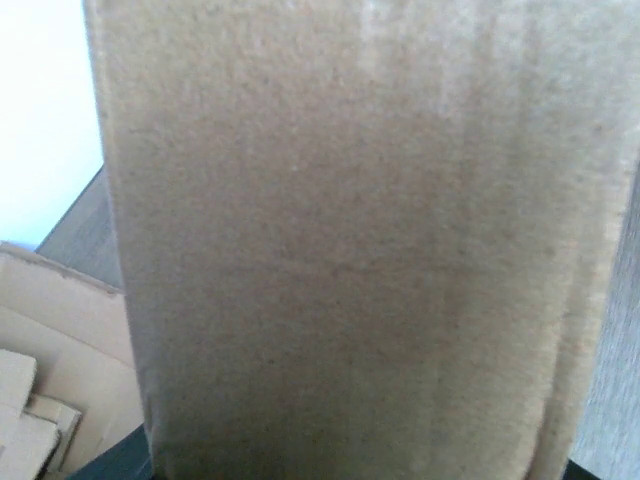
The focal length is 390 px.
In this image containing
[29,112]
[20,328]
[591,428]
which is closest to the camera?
[591,428]

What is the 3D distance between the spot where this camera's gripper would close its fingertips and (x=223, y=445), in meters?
0.035

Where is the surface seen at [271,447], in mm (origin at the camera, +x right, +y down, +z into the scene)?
(-9, 34, 64)

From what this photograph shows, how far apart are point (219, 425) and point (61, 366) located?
16.13 inches

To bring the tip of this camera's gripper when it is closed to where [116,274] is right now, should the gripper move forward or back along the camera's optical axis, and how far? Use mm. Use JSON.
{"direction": "forward", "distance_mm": 339}

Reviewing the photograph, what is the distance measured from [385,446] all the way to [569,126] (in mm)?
54

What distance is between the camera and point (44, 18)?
47.3cm

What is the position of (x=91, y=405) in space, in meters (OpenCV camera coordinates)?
(-0.210, 0.146, 0.349)

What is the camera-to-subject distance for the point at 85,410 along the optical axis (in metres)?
0.349

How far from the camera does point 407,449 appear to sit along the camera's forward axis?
0.061 meters

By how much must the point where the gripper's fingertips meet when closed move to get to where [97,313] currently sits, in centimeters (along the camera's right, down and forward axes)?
(-22.5, 3.5, 28.9)

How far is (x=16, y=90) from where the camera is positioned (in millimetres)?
469

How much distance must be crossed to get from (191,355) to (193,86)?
1.57 inches

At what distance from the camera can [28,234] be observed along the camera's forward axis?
52.3cm

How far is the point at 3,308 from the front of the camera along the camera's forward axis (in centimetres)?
45.1

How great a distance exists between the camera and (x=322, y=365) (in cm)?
6.0

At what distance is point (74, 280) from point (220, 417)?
1.393ft

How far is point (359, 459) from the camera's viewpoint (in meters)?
0.063

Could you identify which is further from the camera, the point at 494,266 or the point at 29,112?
the point at 29,112

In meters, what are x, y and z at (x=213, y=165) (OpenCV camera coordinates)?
(-0.015, -0.011, 0.054)

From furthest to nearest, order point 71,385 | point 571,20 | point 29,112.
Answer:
point 29,112, point 71,385, point 571,20

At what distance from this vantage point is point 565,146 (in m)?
0.051

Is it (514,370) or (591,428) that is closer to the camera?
(514,370)

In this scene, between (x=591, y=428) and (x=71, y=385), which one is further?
(x=71, y=385)

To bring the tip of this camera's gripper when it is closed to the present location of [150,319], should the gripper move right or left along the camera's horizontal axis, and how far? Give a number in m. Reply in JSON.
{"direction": "left", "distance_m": 0.028}

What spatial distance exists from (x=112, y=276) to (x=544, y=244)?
46.9 centimetres
